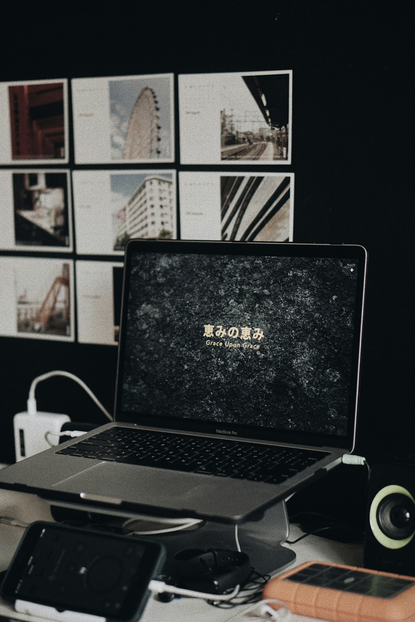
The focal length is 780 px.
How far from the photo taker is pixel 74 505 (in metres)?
1.07

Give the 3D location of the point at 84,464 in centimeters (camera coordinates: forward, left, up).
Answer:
(113, 18, -22)

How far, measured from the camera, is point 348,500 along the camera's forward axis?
1336 mm

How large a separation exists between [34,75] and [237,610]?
1062mm

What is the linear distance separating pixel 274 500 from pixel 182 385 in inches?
12.7

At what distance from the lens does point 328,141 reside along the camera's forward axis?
4.20 ft

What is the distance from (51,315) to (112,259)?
186 mm

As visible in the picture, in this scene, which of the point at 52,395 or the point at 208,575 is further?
the point at 52,395

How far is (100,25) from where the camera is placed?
56.8 inches

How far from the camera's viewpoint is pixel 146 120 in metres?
1.42

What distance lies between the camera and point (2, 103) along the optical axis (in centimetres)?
156

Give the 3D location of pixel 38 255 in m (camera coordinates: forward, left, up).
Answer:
(1.58, 0.34, 0.11)

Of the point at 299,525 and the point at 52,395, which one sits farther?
the point at 52,395

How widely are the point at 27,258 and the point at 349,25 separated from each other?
2.52ft

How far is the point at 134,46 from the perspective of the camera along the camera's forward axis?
1.42m

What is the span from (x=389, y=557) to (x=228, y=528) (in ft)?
0.85

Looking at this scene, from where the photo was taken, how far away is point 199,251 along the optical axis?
126 centimetres

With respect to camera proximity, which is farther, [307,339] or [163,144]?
[163,144]

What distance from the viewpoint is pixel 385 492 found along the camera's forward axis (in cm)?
110

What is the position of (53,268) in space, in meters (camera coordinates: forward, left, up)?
(1.56, 0.31, 0.09)

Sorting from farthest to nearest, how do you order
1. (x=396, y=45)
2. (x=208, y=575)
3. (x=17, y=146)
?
(x=17, y=146) → (x=396, y=45) → (x=208, y=575)

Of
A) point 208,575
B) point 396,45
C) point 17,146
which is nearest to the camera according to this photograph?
point 208,575

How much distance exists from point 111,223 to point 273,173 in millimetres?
343
